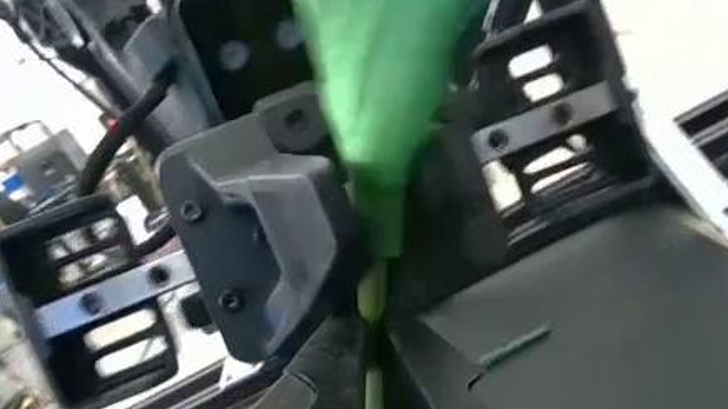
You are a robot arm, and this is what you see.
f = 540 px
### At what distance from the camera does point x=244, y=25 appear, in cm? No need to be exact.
16 cm

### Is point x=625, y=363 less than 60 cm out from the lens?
yes

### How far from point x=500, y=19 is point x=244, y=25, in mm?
352 mm

